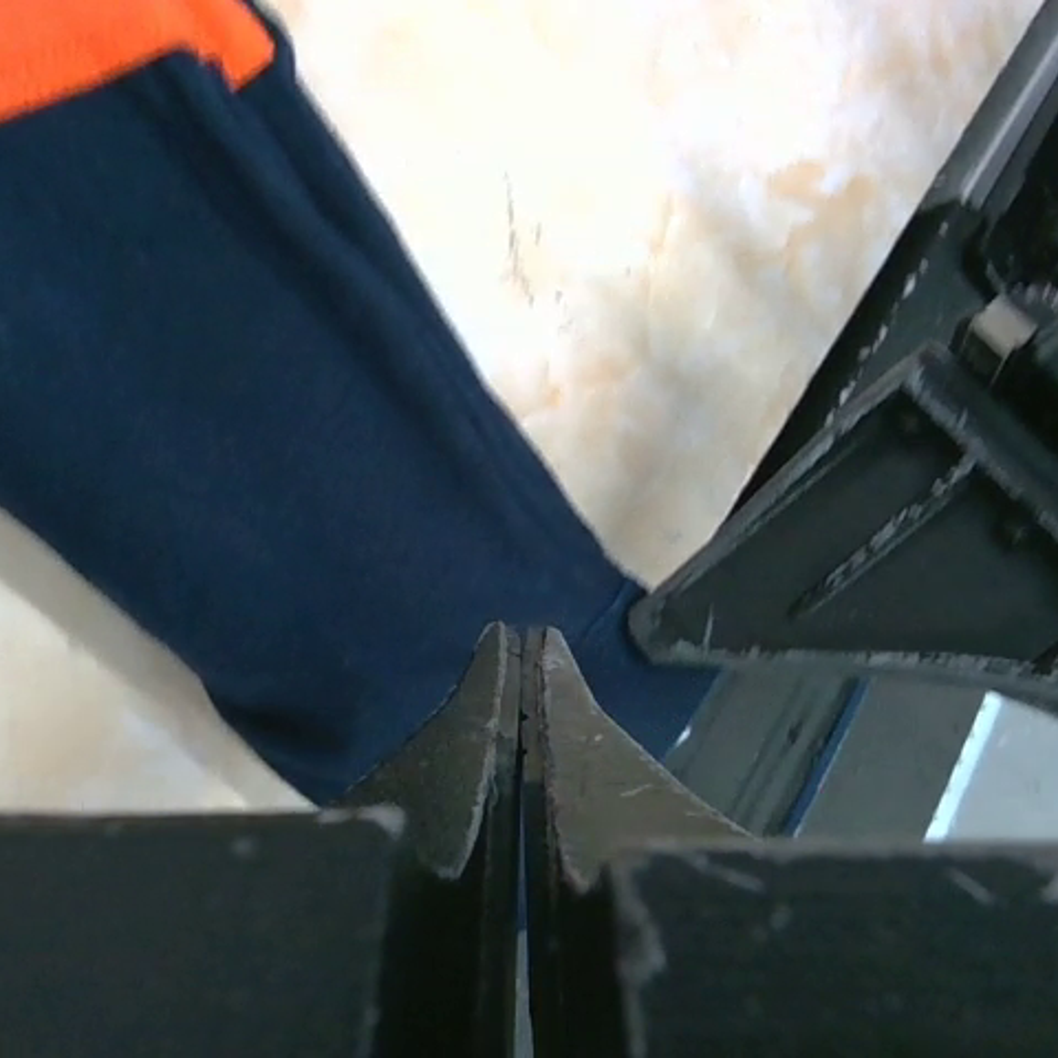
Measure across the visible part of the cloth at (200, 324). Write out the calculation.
Actual size ≈ 9.4 cm
Edge pixels: (23, 522), (349, 160)
Size in pixels = √((349 - 23)² + (522 - 160)²) = 487 px
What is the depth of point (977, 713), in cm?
32.2
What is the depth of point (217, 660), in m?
0.181
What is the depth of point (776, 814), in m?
0.271
